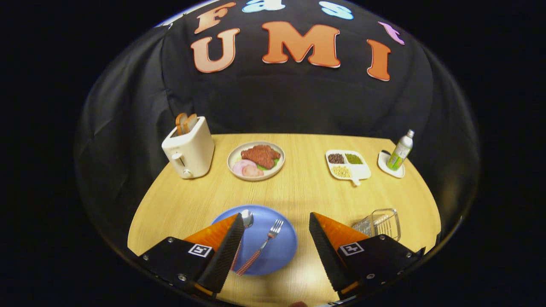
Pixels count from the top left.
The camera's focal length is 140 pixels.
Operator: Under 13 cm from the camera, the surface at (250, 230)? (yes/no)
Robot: No
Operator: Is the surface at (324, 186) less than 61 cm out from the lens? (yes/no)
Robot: Yes
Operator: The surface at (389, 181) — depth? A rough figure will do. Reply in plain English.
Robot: The depth is 38 cm.
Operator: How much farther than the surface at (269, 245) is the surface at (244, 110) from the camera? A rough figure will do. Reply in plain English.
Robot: Looks like 43 cm.
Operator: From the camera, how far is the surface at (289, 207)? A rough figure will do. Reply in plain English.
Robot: Looks like 34 cm.
